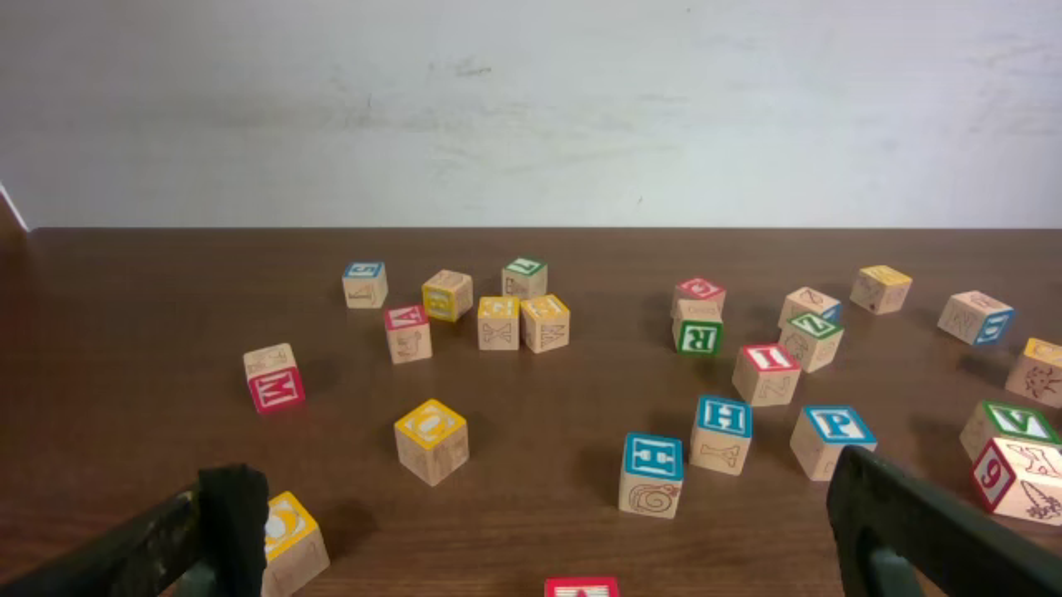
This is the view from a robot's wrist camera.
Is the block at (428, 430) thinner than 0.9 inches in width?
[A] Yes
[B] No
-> [B]
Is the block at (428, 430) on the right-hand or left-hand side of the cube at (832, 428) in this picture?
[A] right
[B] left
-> [B]
